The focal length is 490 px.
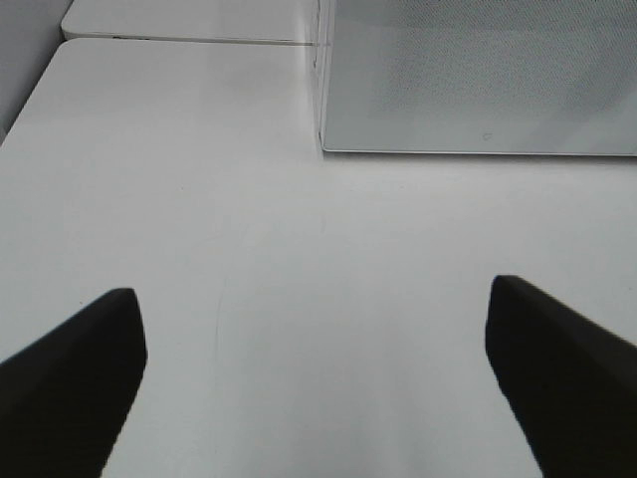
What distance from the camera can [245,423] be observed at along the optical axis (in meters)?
0.348

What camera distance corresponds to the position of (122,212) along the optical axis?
0.476 metres

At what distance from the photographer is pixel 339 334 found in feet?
1.305

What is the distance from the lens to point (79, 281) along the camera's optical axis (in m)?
0.421

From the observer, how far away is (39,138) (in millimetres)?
542

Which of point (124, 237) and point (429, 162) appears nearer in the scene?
point (124, 237)

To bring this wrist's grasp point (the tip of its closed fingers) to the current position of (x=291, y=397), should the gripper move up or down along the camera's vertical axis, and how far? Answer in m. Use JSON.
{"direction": "down", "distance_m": 0.101}

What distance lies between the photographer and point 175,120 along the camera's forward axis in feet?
1.879

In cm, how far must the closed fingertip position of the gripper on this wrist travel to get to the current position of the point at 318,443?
25.3

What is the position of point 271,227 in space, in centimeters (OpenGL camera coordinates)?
(-4.4, -1.0, -47.0)

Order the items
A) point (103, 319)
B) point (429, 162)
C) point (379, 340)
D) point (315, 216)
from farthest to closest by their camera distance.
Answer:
point (429, 162) > point (315, 216) > point (379, 340) > point (103, 319)

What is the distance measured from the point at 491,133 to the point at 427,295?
201 millimetres

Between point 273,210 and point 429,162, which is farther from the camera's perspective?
point 429,162

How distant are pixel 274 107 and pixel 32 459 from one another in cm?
55.0

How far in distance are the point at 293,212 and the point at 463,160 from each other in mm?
203

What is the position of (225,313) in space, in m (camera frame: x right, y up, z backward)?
(-0.075, -0.079, -0.406)

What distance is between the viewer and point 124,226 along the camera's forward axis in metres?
0.463

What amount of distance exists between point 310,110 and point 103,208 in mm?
262

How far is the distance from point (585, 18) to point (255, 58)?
40.1 cm

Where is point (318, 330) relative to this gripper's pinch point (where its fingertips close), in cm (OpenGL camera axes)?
(0.1, -6.0, -27.9)

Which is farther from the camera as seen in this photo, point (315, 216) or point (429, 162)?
point (429, 162)

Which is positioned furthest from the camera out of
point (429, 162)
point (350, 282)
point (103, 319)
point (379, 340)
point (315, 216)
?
point (429, 162)

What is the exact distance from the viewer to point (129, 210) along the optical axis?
477 millimetres

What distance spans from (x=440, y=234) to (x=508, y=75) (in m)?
0.162

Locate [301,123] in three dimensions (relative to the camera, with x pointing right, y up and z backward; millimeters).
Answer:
(-18, 110, -579)

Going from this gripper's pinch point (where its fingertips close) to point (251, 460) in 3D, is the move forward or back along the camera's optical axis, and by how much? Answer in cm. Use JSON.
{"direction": "forward", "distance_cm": 21.2}

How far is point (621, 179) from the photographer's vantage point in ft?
1.750
